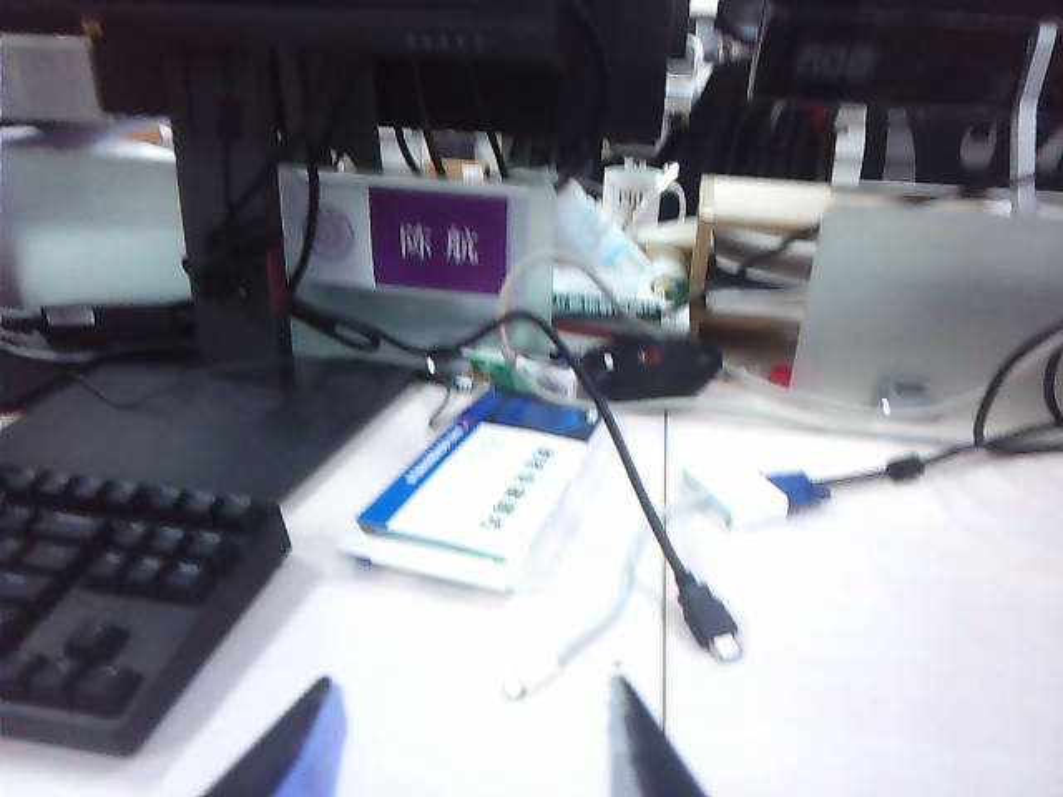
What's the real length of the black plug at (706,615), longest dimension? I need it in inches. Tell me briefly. At its longest, the black plug at (706,615) measures roughly 1.8 in.
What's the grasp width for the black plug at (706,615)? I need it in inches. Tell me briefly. From the image, the width of the black plug at (706,615) is estimated at 0.8 in.
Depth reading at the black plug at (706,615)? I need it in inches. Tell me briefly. Looking through the camera, the black plug at (706,615) is about 14.5 in away.
